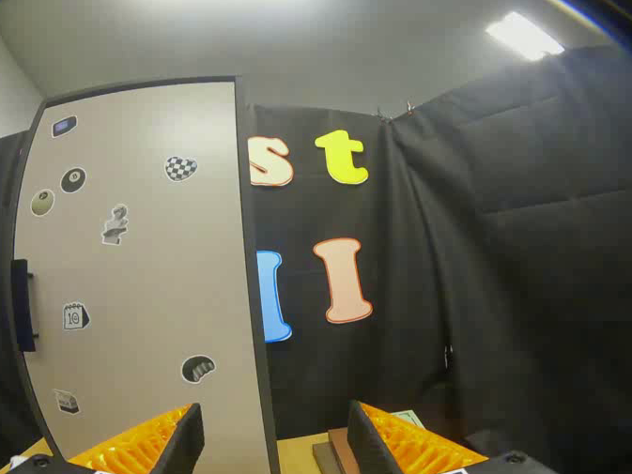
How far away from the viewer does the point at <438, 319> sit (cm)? 97.5 cm
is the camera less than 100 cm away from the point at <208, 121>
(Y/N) Y
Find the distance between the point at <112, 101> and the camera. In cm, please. 37.7 cm
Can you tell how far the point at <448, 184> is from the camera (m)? 0.983 m
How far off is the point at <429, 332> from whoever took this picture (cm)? 96.4 cm
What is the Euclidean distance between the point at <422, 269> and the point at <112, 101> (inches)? 40.7 in
